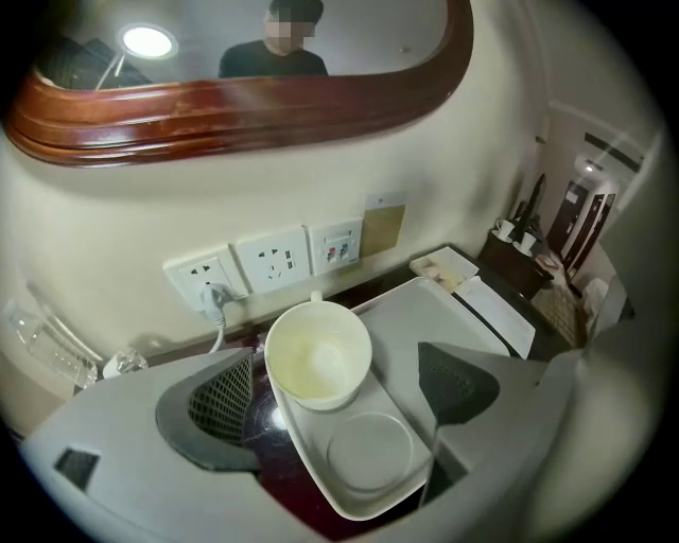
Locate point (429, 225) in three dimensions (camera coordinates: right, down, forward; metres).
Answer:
(0.230, -0.109, 0.357)

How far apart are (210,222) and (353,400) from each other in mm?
256

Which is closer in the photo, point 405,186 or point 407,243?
point 405,186

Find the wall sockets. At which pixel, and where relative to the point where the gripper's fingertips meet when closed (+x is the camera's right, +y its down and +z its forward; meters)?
(279,261), offset (-0.086, -0.064, 0.103)

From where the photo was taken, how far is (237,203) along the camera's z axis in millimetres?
151

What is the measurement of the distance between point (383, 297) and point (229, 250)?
239 millimetres

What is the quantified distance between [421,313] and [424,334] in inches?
1.62

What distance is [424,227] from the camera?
35.3cm

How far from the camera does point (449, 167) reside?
27.8 centimetres

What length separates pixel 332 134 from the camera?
13.8 centimetres

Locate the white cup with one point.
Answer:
(315, 363)

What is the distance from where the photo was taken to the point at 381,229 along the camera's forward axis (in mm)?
284

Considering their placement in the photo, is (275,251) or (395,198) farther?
(395,198)

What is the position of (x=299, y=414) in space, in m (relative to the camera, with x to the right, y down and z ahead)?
(-0.039, 0.157, 0.135)

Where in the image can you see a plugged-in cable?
(218, 309)

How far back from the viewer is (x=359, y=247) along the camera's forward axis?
0.274 m

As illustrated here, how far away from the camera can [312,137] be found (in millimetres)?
132

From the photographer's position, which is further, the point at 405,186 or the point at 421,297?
the point at 421,297

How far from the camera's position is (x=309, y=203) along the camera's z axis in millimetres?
194

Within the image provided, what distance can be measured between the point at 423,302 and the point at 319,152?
288 millimetres
